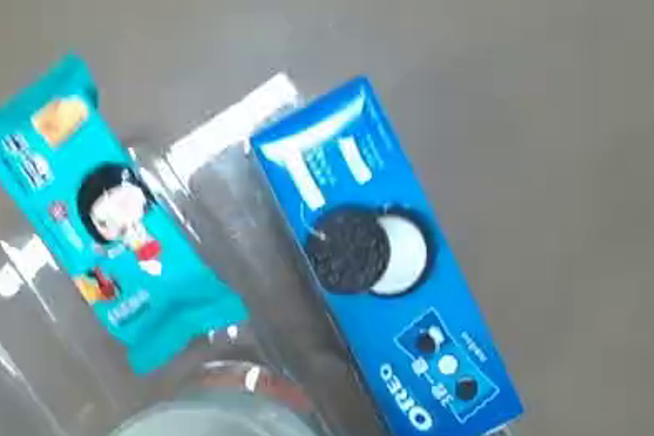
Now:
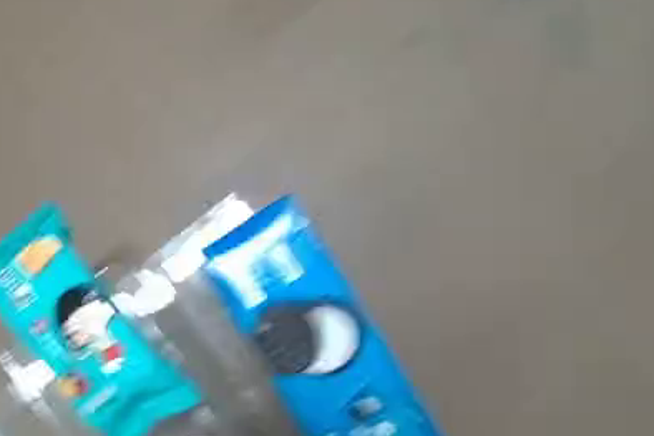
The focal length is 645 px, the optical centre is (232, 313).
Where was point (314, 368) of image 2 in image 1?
[373, 289]
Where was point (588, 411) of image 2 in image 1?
[644, 360]
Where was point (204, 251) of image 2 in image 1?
[252, 136]
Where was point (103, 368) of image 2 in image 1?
[137, 269]
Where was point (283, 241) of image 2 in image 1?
[351, 134]
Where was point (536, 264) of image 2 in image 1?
[613, 192]
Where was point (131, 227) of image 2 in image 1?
[156, 110]
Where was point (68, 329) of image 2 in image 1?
[95, 217]
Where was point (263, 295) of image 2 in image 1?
[320, 197]
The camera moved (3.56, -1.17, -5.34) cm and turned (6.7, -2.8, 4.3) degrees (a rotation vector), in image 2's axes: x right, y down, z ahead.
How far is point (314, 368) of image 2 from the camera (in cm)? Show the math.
Same point in image 1: (373, 289)
Lens distortion: small
With the camera's turn undone = (373, 289) rotated by (-6.7, 2.8, -4.3) degrees = (407, 353)
Disparity in x = 407 - 314 = 93 px
Pixels from centre = 407 - 232 = 175 px
Depth = (focal length * move right - pixels from centre * move ahead) / disparity = (645 * 3.56 - 175 * (-5.34)) / 93 = (2296.2 - (-934.5)) / 93 = 3230.7 / 93 = 34.7 cm
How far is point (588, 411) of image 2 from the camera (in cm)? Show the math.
Same point in image 1: (644, 360)
Lens distortion: small
With the camera's turn undone = (644, 360) rotated by (-6.7, 2.8, -4.3) degrees = (701, 406)
Disparity in x = 701 - 588 = 113 px
Pixels from centre = 701 - 232 = 469 px
Depth = (focal length * move right - pixels from centre * move ahead) / disparity = (645 * 3.56 - 469 * (-5.34)) / 113 = (2296.2 - (-2504.46)) / 113 = 4800.66 / 113 = 42.5 cm
